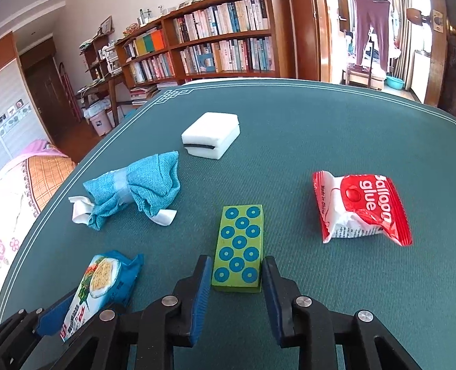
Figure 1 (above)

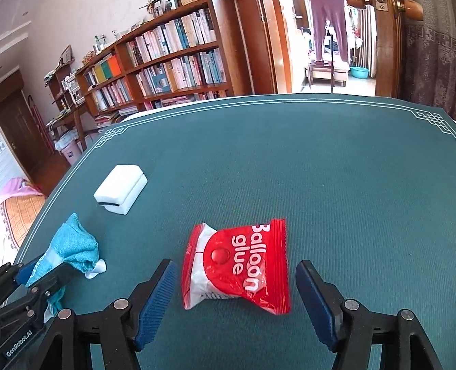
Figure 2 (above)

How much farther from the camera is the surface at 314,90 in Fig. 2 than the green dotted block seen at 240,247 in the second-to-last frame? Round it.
228 centimeters

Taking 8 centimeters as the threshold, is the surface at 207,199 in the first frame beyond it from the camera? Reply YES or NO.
YES

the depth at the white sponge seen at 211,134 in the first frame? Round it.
21 centimeters

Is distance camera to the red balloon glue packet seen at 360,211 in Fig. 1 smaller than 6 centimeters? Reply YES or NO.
NO

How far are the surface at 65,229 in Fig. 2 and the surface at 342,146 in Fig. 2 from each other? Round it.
31 centimeters

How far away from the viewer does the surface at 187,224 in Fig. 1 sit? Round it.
17 centimeters

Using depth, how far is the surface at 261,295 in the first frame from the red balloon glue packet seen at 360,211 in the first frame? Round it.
8 centimeters

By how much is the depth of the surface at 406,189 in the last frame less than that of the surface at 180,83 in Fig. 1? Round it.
128 centimeters

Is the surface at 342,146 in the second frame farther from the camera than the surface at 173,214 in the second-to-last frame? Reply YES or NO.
YES

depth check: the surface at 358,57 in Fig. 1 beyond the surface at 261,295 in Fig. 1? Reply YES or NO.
YES

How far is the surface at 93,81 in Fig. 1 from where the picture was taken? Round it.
211 centimeters

